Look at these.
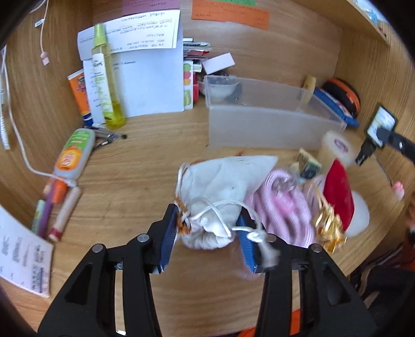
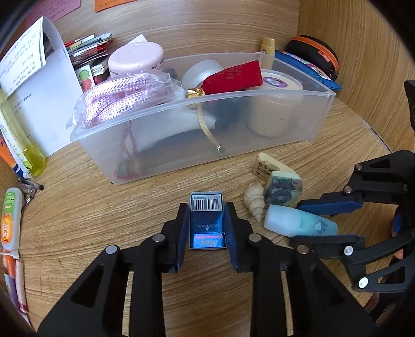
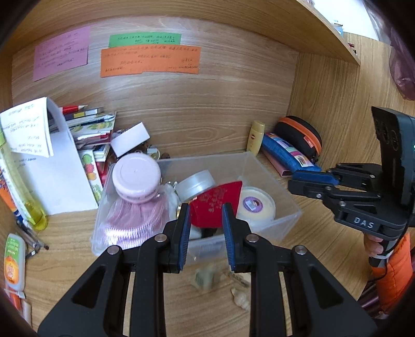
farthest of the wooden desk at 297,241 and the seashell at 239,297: The wooden desk
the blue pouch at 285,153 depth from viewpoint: 36.6 centimetres
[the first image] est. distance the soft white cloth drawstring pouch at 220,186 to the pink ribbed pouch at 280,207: 6.5 centimetres
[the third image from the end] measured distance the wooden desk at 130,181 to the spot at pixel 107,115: 16.5 centimetres
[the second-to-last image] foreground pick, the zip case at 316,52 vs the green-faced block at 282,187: The green-faced block
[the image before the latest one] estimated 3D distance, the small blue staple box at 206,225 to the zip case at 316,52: 43.1 centimetres
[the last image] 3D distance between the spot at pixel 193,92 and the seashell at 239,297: 38.8 centimetres
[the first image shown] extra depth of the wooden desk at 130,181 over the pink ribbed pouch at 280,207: 6.5 centimetres
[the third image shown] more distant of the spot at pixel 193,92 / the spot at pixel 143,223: The spot at pixel 193,92
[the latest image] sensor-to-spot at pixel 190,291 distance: 15.5 centimetres
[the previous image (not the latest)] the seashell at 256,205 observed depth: 11.6 centimetres
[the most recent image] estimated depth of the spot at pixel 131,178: 17.1 centimetres
